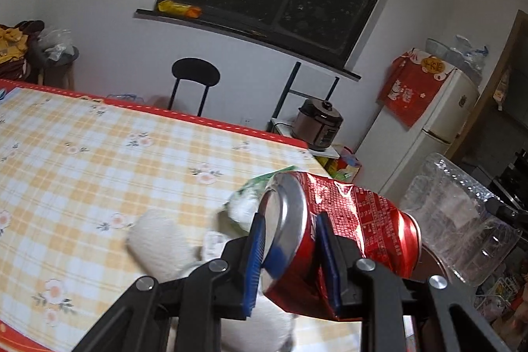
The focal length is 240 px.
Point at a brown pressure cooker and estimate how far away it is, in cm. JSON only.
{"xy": [317, 122], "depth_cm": 138.8}
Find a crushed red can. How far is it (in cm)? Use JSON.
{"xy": [387, 236], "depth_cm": 11.8}
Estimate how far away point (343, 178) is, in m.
1.767
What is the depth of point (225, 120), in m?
1.571
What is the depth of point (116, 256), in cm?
25.7
